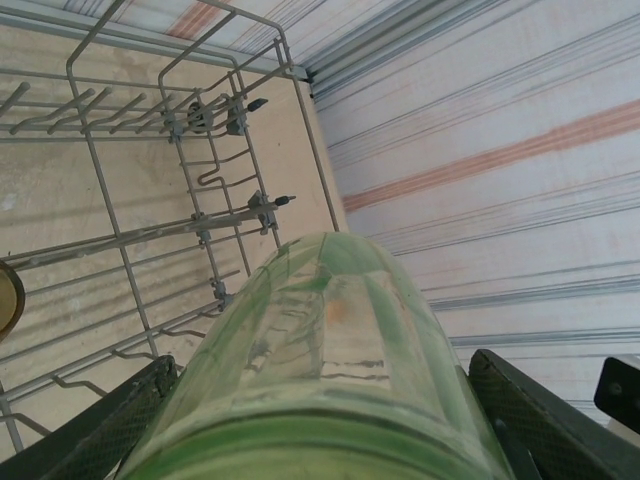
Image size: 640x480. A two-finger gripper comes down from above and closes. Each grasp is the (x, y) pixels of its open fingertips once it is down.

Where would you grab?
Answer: [[35, 141], [109, 100]]

